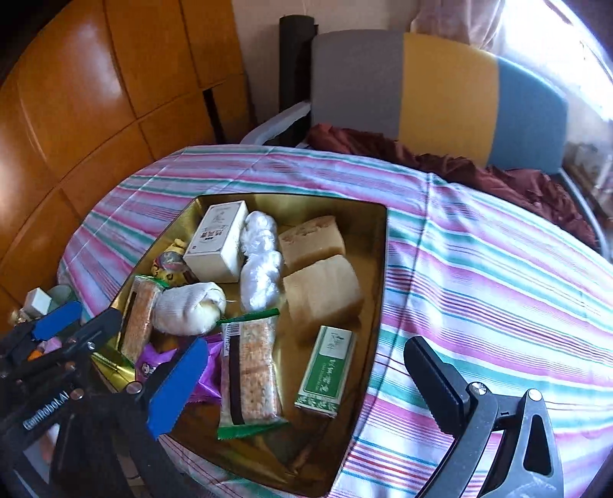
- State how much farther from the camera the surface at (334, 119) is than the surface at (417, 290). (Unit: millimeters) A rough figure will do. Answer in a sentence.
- Depth difference is 600 mm.
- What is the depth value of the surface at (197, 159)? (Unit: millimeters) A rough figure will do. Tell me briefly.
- Looks like 534 mm.
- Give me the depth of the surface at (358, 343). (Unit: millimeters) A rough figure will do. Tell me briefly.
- 200 mm from the camera.
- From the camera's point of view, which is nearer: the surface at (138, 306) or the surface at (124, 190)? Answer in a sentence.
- I'd say the surface at (138, 306).
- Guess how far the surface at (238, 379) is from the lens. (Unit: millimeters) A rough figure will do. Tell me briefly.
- 162 mm from the camera.
